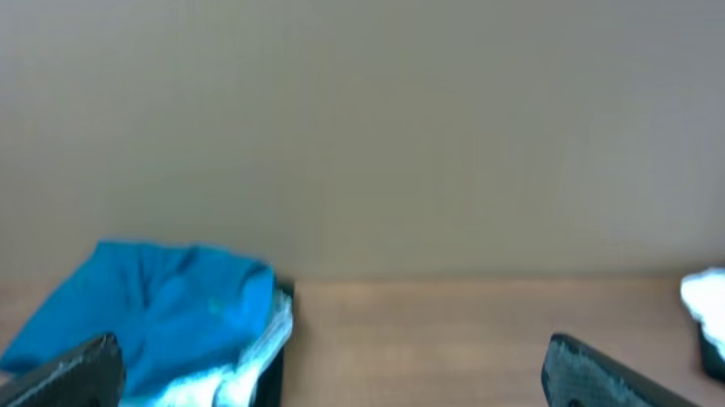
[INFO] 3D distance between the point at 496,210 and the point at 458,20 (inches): 11.3
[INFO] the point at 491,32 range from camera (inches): 20.6
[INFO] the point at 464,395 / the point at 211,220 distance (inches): 16.1
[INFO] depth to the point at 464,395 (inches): 21.1
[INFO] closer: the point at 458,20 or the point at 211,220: point at 458,20
